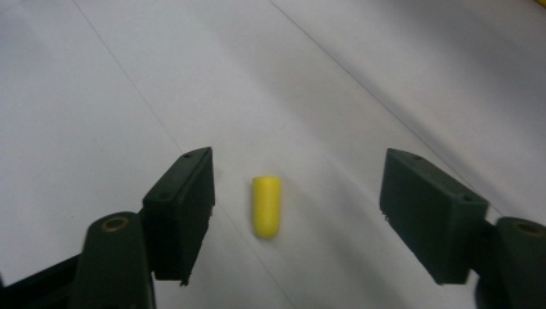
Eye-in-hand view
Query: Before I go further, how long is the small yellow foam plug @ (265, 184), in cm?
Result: 2.5
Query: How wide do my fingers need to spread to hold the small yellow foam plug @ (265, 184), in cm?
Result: 1.1
